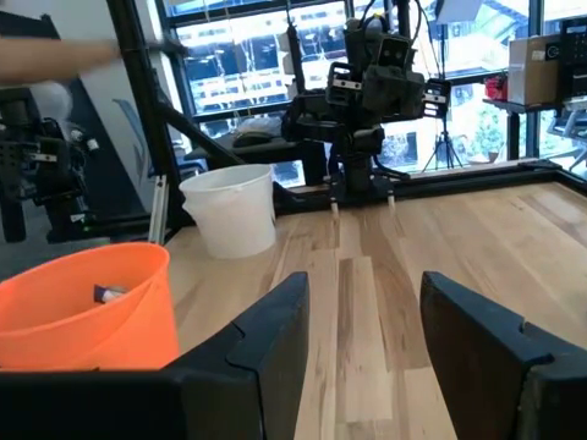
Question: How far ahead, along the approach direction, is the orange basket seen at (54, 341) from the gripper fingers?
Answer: 121 mm.

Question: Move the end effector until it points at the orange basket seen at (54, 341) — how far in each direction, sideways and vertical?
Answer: 197 mm left and 113 mm down.

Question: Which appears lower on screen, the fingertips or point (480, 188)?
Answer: The fingertips.

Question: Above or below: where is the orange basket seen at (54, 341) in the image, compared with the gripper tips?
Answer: Below.

